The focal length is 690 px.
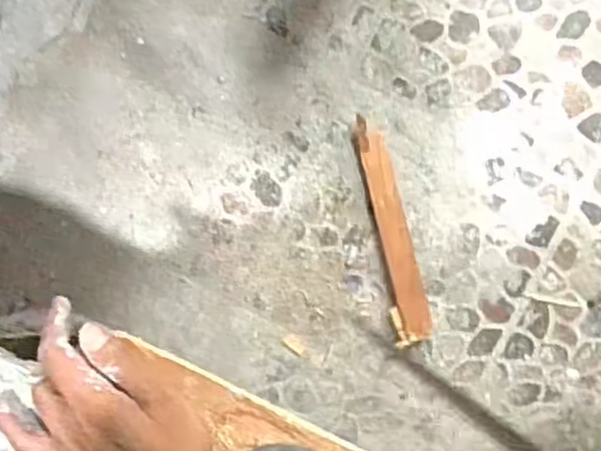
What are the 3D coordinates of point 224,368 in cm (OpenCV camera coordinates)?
(-10.2, 19.0, 92.3)

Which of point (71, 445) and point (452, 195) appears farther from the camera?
point (452, 195)

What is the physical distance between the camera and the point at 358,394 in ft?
3.006

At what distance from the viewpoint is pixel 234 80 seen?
90.6 centimetres

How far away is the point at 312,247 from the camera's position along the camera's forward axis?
0.910 m

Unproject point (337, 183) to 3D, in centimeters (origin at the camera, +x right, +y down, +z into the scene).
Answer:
(4.9, -5.5, 90.4)

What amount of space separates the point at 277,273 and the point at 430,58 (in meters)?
0.345

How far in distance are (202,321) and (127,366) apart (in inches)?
19.89

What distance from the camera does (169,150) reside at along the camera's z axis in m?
0.923

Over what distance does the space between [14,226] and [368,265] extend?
489mm

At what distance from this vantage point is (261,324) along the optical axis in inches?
36.30

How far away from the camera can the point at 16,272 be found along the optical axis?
3.077 feet

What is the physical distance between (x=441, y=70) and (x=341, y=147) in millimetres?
163

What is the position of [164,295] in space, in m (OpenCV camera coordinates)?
(-0.183, 0.094, 0.935)

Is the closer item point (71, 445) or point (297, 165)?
point (71, 445)

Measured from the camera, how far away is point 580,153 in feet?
2.887

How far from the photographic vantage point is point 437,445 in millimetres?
912

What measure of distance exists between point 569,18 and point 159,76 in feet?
1.751

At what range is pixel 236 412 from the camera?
1.448 feet

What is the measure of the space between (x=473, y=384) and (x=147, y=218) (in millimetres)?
486
